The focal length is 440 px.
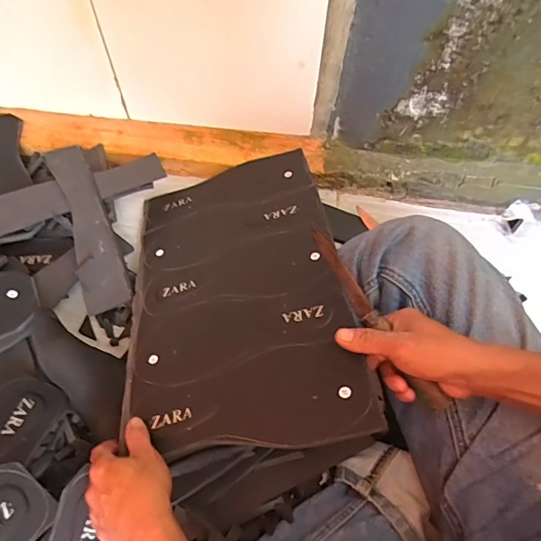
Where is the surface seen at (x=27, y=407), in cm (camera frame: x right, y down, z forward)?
(-27.2, 15.3, 47.4)

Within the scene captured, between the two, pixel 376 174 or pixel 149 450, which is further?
pixel 376 174

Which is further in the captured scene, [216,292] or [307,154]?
[307,154]

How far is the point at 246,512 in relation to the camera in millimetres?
445

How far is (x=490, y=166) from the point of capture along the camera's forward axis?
0.72m

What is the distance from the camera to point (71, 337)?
1.680 ft

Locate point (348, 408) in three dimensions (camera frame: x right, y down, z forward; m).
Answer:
(0.070, 0.125, 0.391)

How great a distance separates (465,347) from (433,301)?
0.08 metres

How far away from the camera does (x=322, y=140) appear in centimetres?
70.8

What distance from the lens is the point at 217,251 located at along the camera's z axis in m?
0.58

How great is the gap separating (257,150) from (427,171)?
27.4 cm

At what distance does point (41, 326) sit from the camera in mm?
506

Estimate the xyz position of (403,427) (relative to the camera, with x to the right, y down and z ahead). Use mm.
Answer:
(142, 167, 465)

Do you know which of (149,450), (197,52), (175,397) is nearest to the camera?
(149,450)

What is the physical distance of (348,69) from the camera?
61.1cm

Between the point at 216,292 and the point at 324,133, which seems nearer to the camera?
the point at 216,292

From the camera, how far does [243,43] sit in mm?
587

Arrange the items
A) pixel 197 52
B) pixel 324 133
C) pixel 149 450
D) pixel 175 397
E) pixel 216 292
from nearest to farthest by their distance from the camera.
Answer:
pixel 149 450
pixel 175 397
pixel 216 292
pixel 197 52
pixel 324 133

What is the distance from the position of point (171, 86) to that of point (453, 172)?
45.3cm

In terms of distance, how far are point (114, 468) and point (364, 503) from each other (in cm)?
25.5

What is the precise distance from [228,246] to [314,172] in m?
0.22

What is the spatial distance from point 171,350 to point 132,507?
0.18 meters

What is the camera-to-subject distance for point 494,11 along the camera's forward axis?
0.53m
